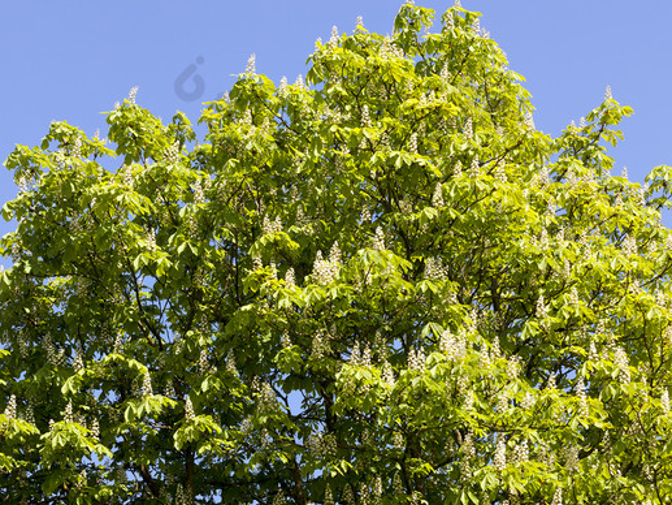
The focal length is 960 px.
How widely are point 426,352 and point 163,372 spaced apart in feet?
13.4

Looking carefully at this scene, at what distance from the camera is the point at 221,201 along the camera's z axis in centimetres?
1509

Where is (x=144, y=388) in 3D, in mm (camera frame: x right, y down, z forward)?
(-2705, 1925, 13704)

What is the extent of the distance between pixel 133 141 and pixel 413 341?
578cm

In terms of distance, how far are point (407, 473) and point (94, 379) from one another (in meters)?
5.03

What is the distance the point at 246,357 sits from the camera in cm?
1512

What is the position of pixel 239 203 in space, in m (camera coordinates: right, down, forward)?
(-1.55, -0.79, 15.60)

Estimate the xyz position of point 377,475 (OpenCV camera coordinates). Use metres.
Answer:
(0.58, 3.12, 13.37)

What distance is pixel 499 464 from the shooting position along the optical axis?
1182 centimetres

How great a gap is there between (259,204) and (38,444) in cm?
498

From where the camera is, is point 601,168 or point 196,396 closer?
point 196,396

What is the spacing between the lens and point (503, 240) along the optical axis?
1468 cm

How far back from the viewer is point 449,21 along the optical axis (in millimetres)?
16393

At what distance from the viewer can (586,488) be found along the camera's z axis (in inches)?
498

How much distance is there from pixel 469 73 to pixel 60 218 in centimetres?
727

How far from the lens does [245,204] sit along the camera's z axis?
1580 centimetres

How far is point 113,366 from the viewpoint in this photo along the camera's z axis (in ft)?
49.3

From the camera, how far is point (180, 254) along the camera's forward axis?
1469cm

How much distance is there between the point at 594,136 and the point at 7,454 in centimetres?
1175
